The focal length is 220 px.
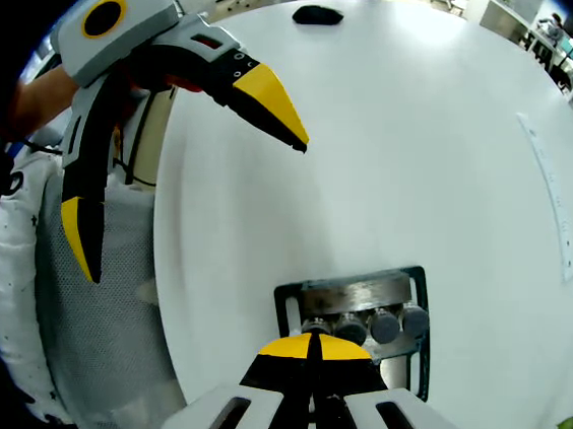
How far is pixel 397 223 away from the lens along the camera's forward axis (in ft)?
0.596

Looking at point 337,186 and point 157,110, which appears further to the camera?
point 157,110

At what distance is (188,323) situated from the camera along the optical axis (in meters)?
0.197

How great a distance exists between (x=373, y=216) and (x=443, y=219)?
76 mm

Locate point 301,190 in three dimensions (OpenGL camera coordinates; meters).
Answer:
(0.014, 0.024, -0.207)

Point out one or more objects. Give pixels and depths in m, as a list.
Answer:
- vise [341, 296]: 0.136 m

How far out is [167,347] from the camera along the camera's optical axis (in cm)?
21.2

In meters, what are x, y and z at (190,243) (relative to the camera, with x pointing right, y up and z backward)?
(-0.105, -0.030, -0.218)

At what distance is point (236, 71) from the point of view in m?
0.097

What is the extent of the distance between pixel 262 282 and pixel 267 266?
16 mm

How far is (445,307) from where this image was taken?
0.151m

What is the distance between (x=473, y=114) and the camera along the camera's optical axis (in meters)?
0.192

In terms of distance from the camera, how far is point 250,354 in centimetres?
17.7

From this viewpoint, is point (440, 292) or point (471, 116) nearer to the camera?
point (440, 292)

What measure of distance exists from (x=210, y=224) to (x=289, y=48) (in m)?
0.298

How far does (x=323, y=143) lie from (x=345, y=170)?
3.9cm

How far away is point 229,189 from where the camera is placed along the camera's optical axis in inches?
8.81

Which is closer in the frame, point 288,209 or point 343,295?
point 343,295
